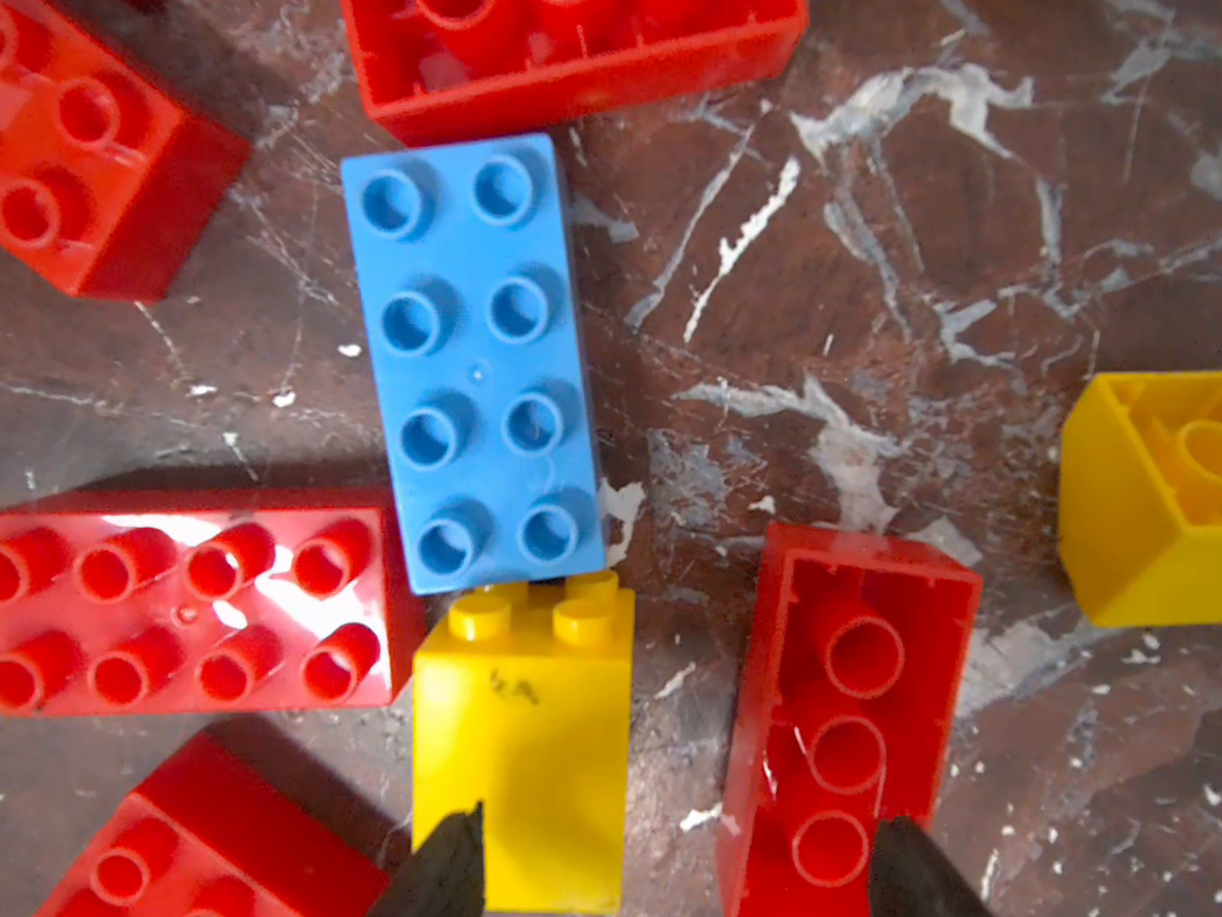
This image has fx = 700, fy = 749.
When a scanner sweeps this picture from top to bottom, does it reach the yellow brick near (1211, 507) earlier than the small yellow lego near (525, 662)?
yes

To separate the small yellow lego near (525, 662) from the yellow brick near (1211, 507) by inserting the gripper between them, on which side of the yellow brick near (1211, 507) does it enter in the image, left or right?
left

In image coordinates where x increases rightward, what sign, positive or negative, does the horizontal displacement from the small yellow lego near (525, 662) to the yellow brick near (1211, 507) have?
positive

